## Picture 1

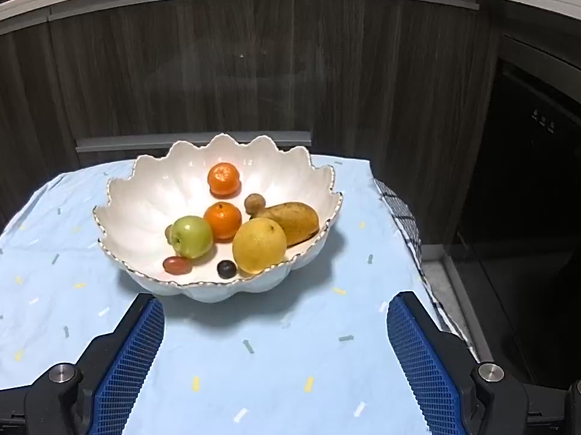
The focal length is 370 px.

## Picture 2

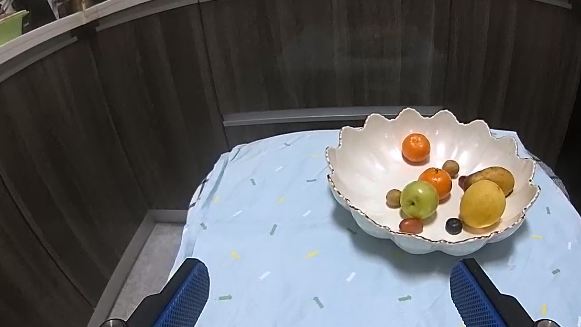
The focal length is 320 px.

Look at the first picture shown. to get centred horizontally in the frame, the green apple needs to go right.
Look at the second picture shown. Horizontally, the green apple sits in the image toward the right.
